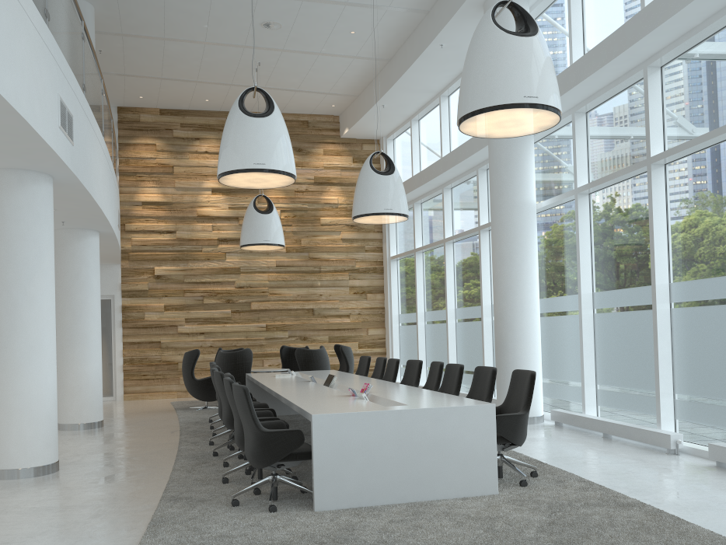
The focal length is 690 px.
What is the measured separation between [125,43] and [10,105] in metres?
8.28

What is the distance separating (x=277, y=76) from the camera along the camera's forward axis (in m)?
14.5

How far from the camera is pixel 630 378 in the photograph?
829 cm

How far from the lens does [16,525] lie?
5.01 m

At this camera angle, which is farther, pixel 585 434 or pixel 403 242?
pixel 403 242

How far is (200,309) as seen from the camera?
52.7ft

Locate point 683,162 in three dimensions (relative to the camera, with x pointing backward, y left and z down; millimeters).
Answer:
(-7400, -3415, -1172)

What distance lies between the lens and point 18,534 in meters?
4.76

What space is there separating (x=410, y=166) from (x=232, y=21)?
5527mm

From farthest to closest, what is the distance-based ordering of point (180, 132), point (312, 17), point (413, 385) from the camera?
point (180, 132) > point (312, 17) > point (413, 385)

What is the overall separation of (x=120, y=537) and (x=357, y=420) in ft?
6.06

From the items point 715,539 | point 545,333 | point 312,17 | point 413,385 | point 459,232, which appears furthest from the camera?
point 459,232

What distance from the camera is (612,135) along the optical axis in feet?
28.6

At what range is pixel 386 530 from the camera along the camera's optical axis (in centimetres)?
452

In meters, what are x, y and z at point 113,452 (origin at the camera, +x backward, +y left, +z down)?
(-8.26, 3.03, 2.17)

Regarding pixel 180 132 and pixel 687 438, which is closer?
pixel 687 438

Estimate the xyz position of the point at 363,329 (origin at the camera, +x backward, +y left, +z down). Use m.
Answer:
(-16.80, -0.01, 1.39)

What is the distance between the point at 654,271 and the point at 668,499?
3.14 metres

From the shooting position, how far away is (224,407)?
765 cm

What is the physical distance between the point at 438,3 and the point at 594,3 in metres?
2.96

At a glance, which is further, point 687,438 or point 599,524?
point 687,438

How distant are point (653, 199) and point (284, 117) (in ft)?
35.8

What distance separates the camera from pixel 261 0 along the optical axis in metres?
11.3
